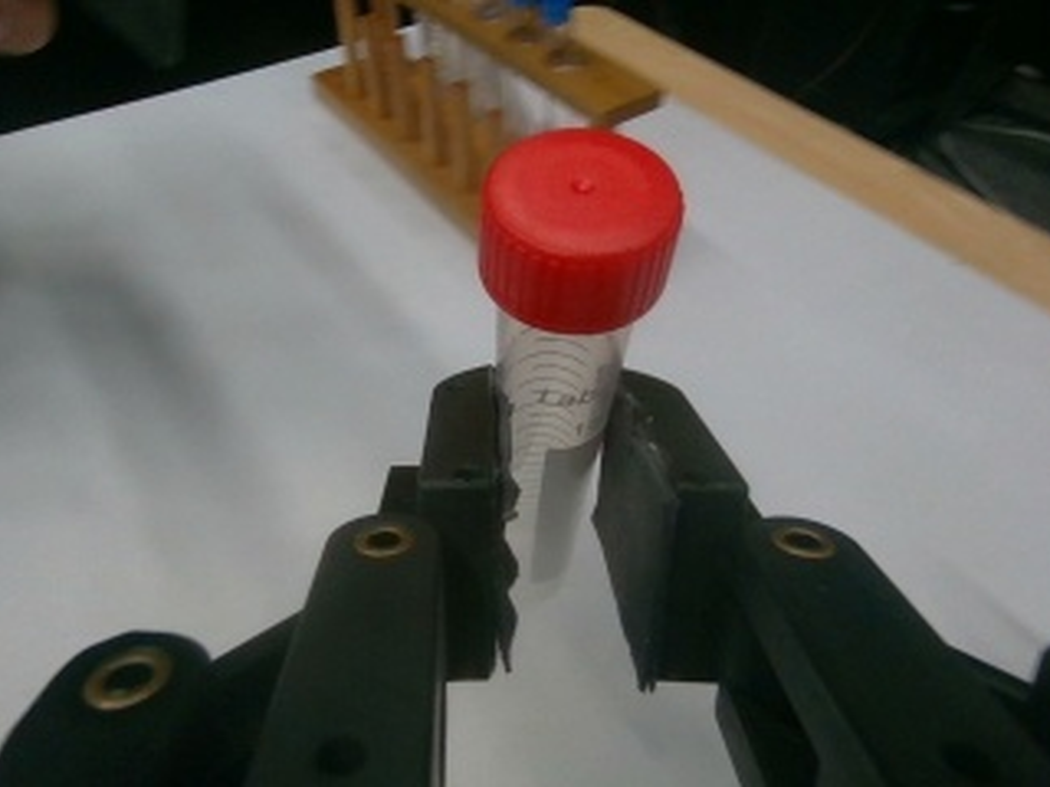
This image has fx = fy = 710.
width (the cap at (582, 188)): 0.017 metres
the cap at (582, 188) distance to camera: 0.063 metres
